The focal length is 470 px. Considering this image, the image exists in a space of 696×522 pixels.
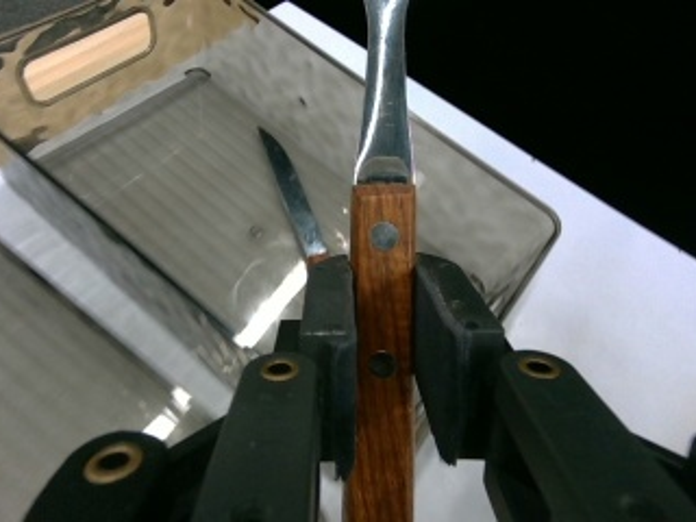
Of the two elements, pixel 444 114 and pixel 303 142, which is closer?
pixel 303 142

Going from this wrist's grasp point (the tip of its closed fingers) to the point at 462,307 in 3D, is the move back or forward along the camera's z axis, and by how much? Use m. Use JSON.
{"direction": "back", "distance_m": 0.034}

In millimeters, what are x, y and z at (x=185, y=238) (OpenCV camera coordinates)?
(-94, -13, 274)

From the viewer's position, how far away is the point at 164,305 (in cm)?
21.1

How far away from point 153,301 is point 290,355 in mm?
169

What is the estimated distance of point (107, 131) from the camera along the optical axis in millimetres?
299

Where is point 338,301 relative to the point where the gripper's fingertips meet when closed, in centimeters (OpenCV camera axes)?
(-1.0, 0.0, -2.9)

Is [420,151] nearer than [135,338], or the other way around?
[135,338]

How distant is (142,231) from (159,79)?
0.119 metres

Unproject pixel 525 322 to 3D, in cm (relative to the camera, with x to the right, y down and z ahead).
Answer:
(11.0, 3.9, 29.5)

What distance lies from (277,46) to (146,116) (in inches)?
3.98

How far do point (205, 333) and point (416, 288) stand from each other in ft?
0.413

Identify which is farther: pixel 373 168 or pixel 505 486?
pixel 373 168

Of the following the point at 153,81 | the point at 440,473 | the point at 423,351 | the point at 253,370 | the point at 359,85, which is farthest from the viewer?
the point at 153,81

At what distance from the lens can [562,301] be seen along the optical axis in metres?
0.309

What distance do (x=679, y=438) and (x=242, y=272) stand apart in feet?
0.895

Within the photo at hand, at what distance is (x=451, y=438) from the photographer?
7.6 centimetres

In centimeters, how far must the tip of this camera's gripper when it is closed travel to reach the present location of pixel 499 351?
4.3

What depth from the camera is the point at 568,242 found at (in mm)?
337

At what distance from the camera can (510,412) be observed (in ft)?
0.211

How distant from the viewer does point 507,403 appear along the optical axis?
0.066 metres

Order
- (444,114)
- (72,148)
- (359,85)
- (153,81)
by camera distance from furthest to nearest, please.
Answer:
(444,114) > (153,81) > (72,148) > (359,85)

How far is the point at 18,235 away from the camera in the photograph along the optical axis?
252 millimetres

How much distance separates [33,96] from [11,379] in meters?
0.151

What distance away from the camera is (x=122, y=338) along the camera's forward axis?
237 mm

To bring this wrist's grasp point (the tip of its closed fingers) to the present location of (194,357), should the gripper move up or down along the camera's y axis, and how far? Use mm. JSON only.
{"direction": "down", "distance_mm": 42}

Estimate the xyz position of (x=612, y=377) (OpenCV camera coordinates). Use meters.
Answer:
(0.161, 0.071, 0.288)
